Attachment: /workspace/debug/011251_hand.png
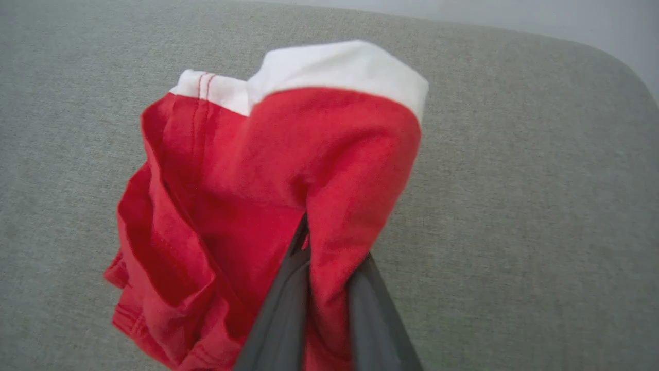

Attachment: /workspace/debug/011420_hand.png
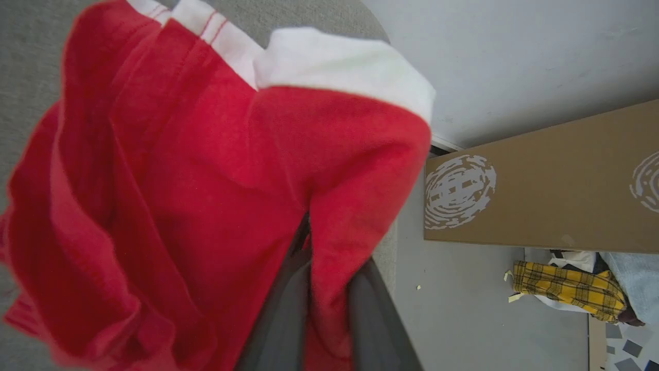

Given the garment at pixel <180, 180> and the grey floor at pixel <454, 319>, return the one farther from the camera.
The grey floor.
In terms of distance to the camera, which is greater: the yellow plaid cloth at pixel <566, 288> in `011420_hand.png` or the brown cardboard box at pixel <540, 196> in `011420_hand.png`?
The yellow plaid cloth.
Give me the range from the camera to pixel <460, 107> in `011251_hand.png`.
Around 20.5 cm.
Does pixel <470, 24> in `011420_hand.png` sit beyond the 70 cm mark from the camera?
No.
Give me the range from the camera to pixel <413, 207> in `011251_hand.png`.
Around 16.7 cm.
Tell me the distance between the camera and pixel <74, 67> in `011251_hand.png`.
Around 23.9 cm.
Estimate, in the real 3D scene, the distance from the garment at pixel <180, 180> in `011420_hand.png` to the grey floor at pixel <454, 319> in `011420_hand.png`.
Around 87.2 cm.
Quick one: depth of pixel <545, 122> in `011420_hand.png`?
Around 54.0 cm.
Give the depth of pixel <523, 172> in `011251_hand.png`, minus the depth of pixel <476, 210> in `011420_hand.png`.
-47.1 cm.
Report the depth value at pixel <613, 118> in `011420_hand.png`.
Around 42.8 cm.
